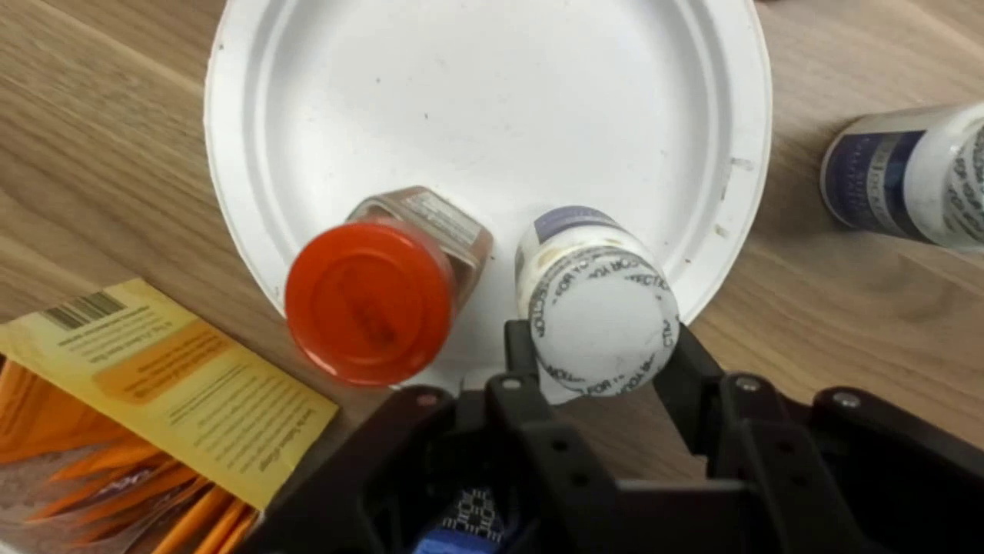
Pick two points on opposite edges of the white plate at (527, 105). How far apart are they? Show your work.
Physical size ≈ 21.4 cm
Opposite edges: (217, 195), (760, 195)
Size in the image = 760 − 217 = 543 px
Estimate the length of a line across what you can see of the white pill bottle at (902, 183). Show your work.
Physical size ≈ 4.3 cm
Opposite edges: (902, 111), (902, 237)
Size in the image = 237 − 111 = 126 px
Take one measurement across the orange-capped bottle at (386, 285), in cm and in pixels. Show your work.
Physical size ≈ 4.1 cm
Opposite edges: (313, 240), (450, 326)
Size in the image = √((450 − 313)² + (326 − 240)²) = 162 px
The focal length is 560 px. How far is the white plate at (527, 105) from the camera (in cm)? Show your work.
Distance = focal length × physical size ÷ size in the image = 560 × 21.4 ÷ 543 = 22.1 cm
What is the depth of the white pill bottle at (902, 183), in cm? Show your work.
Distance = focal length × physical size ÷ size in the image = 560 × 4.3 ÷ 126 = 19.1 cm
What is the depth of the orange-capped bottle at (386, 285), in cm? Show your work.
Distance = focal length × physical size ÷ size in the image = 560 × 4.1 ÷ 162 = 14.2 cm
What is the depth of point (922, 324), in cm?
24.2
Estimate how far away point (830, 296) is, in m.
0.243
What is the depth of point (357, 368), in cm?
14.7
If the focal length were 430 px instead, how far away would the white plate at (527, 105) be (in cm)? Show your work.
Distance = focal length × physical size ÷ size in the image = 430 × 21.4 ÷ 543 = 16.9 cm
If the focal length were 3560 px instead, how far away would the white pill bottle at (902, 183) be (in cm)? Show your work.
Distance = focal length × physical size ÷ size in the image = 3560 × 4.3 ÷ 126 = 121.5 cm
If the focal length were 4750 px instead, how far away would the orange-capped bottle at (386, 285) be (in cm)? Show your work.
Distance = focal length × physical size ÷ size in the image = 4750 × 4.1 ÷ 162 = 120.2 cm
